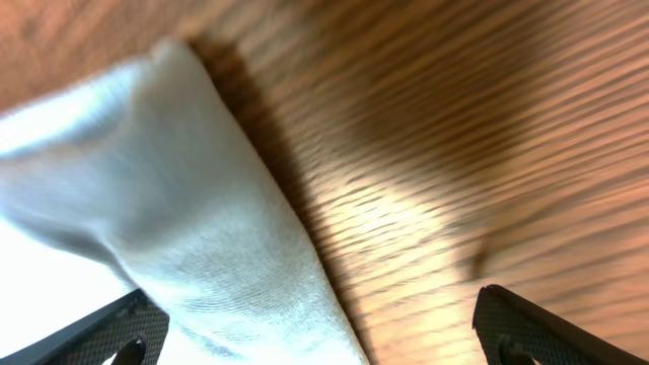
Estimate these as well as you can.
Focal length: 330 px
How far to the left or right of where the gripper is pointing is the cloth seen at <138, 187>? Reply in plain English.
Compared with the fingertips, the cloth seen at <138, 187> sits off to the side by 0.048 m left.

how far up or down should you move the gripper, in its own frame, to line up on the cloth seen at <138, 187>? Reply in plain English.
From the hand camera's perspective, the cloth seen at <138, 187> is offset from the gripper centerline by 0.034 m up.

How far forward is the cloth seen at <138, 187>, measured from the fingertips along where the gripper points? Reply in plain English.
The along-axis distance from the fingertips to the cloth seen at <138, 187> works out to 0.005 m.

